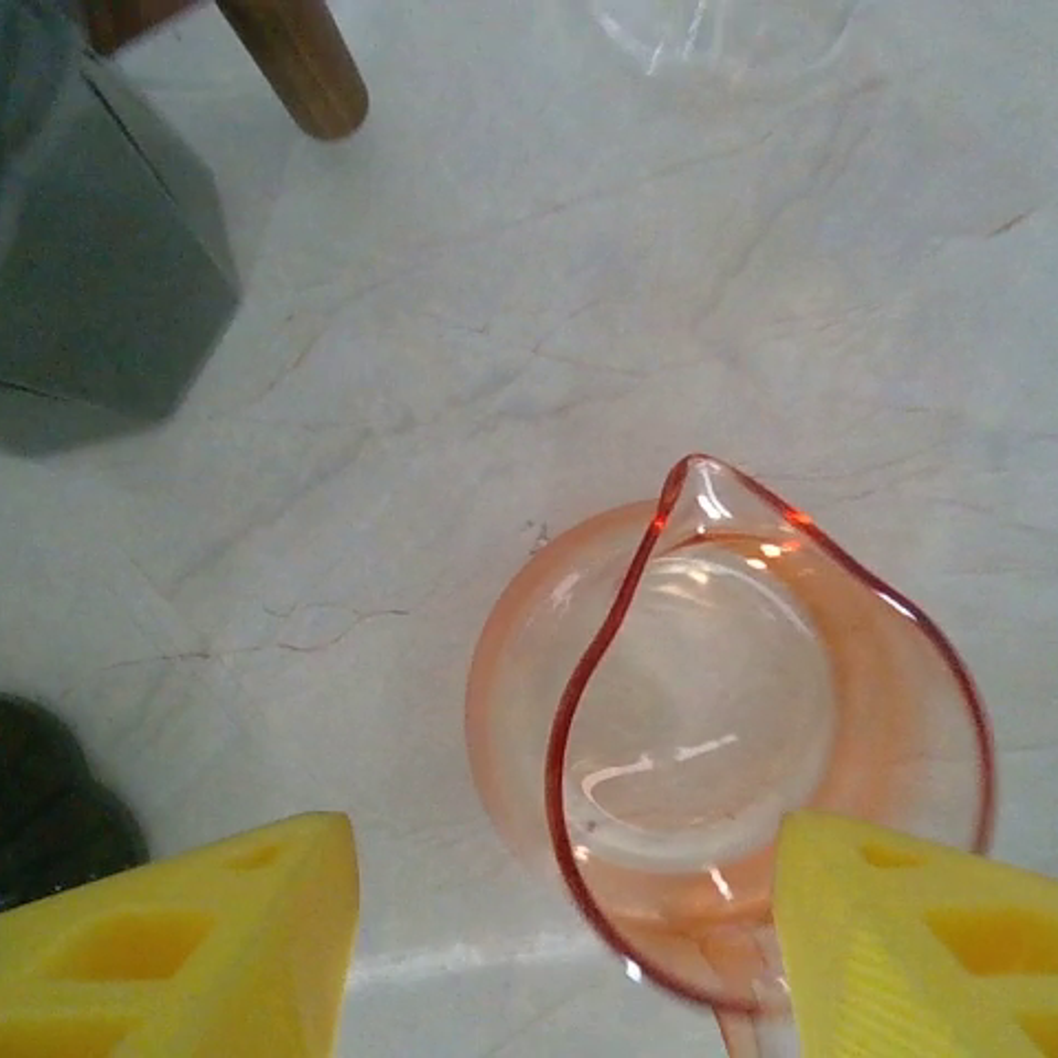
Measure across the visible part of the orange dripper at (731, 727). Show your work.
True size ~ 11.5 cm
Edges: (560, 877), (892, 587)
Apparent size = sqrt((892 - 560)**2 + (877 - 587)**2) = 441 px
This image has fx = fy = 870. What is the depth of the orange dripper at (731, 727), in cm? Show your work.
Distance = focal length * true size / apparent size = 870 * 11.5 / 441 = 22.7 cm
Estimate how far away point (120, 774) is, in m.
0.215
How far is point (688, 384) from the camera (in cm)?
23.1
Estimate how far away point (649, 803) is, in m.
0.223
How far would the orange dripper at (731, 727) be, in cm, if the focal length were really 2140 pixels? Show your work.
Distance = focal length * true size / apparent size = 2140 * 11.5 / 441 = 55.8 cm
